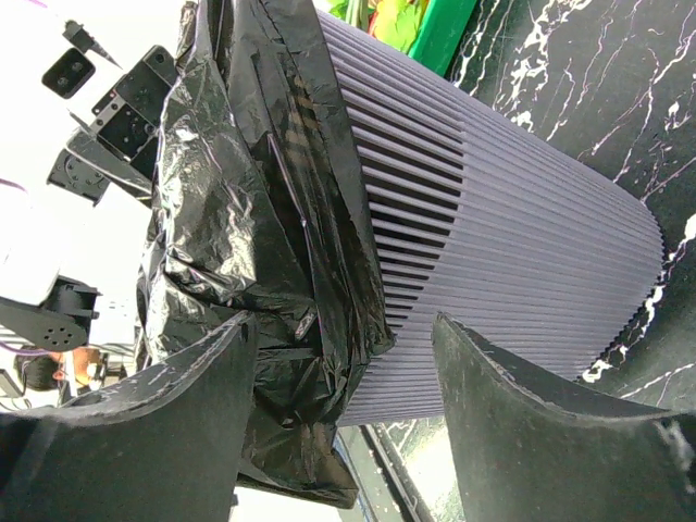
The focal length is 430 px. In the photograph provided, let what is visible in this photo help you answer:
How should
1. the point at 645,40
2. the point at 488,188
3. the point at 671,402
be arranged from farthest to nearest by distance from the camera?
1. the point at 645,40
2. the point at 671,402
3. the point at 488,188

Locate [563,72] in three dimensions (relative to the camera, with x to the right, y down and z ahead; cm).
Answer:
(19.1, -17.4, 38.0)

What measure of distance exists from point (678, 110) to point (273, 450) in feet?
1.119

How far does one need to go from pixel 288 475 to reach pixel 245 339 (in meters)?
0.111

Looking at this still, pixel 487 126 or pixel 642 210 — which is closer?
pixel 487 126

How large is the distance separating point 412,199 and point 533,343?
0.144 metres

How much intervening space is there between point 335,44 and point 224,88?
0.155 feet

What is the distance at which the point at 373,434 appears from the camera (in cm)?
55.3

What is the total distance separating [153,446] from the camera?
6.7cm

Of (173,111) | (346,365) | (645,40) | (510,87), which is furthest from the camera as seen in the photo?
(510,87)

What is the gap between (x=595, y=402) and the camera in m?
0.068

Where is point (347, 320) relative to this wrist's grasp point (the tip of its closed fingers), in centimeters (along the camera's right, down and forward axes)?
(0.0, 0.1, 0.9)

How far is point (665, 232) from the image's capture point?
289 mm

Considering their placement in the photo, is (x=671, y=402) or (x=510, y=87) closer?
(x=671, y=402)

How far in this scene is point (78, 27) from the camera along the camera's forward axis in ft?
1.131

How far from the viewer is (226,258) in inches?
5.30

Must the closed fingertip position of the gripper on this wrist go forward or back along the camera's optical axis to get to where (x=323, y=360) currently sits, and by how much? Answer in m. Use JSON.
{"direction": "forward", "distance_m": 0.027}

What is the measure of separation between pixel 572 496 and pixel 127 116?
443 millimetres

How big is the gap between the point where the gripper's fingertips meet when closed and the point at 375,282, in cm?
1.8

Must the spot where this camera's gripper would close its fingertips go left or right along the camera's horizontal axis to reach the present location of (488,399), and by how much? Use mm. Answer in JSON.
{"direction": "right", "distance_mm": 30}

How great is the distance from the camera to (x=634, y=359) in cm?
29.3

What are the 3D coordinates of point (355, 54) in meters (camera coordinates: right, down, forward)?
(0.001, -0.077, 0.155)

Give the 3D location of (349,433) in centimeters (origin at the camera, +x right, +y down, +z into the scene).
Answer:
(-0.4, 23.7, 60.0)

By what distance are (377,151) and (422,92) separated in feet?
0.132

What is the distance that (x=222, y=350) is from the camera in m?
0.103

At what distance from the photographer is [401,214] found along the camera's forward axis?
0.164 m

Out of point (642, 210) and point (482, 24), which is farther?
point (482, 24)
